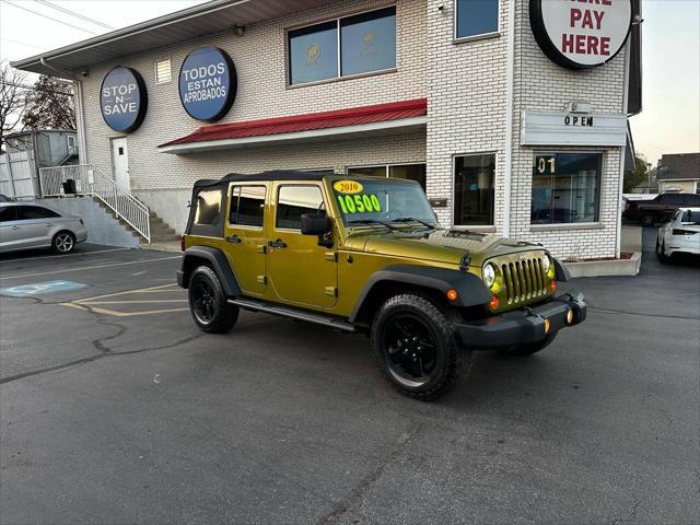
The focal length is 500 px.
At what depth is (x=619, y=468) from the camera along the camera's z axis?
3.04 metres

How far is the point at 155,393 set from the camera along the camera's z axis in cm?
428

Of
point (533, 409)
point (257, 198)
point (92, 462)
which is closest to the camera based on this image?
point (92, 462)

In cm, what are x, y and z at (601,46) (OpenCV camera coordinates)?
(499, -430, 986)

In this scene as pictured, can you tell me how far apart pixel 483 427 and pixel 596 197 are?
8626 mm

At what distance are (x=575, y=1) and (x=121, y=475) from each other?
10802 millimetres

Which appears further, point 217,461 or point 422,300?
point 422,300

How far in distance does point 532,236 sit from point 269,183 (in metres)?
6.86

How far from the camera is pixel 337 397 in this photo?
4156mm

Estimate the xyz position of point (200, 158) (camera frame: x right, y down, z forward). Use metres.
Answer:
(-4.75, -3.32, 15.77)

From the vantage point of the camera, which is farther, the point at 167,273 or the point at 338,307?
the point at 167,273

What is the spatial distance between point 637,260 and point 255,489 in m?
10.4

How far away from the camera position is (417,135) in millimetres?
11719

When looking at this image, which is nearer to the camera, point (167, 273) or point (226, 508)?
point (226, 508)

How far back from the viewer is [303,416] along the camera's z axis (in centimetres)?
380

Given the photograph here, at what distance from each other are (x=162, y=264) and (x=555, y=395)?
1037cm

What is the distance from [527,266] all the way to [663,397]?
5.08ft

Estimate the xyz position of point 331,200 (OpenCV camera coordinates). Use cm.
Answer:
(-17, -58, 468)

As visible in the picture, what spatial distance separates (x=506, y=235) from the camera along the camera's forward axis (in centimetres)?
1016

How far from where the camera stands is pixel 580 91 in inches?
397

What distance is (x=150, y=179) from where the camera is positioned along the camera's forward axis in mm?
17219

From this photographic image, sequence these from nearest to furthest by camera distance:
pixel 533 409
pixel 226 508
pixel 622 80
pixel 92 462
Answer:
pixel 226 508 < pixel 92 462 < pixel 533 409 < pixel 622 80

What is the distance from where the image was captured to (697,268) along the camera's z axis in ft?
38.0
